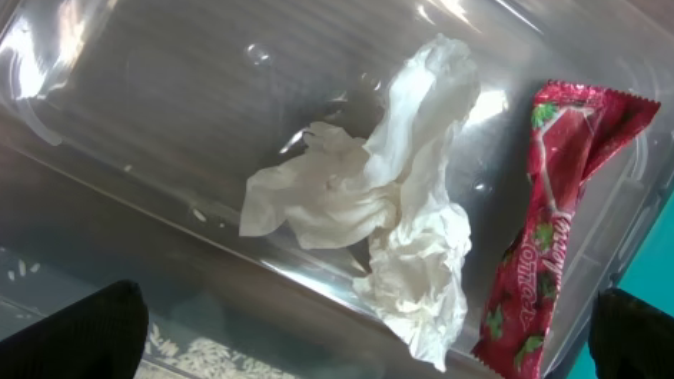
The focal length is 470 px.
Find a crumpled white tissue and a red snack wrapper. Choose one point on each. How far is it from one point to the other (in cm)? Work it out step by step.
Crumpled white tissue: at (391, 213), depth ≈ 17.6 cm
Red snack wrapper: at (558, 228), depth ≈ 19.7 cm
Gap in the image plane ≈ 7.3 cm
Depth gap = 19.7 - 17.6 = 2.1 cm
Total distance = √(gap in the image plane² + depth gap²) = √(7.3² + 2.1²) = 7.6 cm
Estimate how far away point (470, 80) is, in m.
0.16
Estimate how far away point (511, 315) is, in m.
0.20
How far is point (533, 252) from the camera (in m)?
0.20
